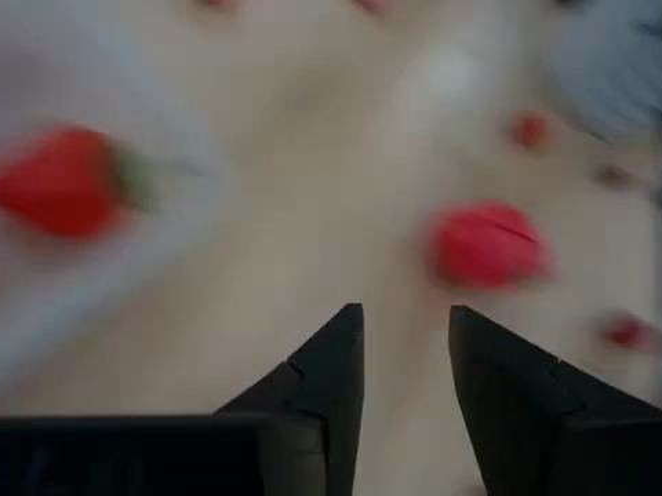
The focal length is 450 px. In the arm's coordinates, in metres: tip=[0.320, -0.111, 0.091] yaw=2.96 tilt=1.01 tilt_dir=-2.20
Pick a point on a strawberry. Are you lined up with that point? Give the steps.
Strawberry: pixel (54, 186)
Where the gripper would land if it went straight down: (256, 397)
Gap right in the picture ≈ -0.085 m
Gap up in the picture ≈ 0.046 m
Picture right, in the arm's axes = (cos(yaw), sin(yaw)) = (cos(2.96), sin(2.96)) = (-0.984, 0.181)
Picture up, in the arm's axes = (-sin(yaw), cos(yaw)) = (-0.181, -0.984)
Move = gap right × picture right + gap up × picture up = -0.085 × (-0.984, 0.181) + 0.046 × (-0.181, -0.984) = (0.075, -0.061) m
Goal = tip + move = (0.320, -0.111) + (0.075, -0.061) = (0.395, -0.172) m
Distance to move = √(0.075² + (-0.061)²) = 0.097 m
Lined up (within 0.02 m)? 0.097 ≥ 0.02, so no
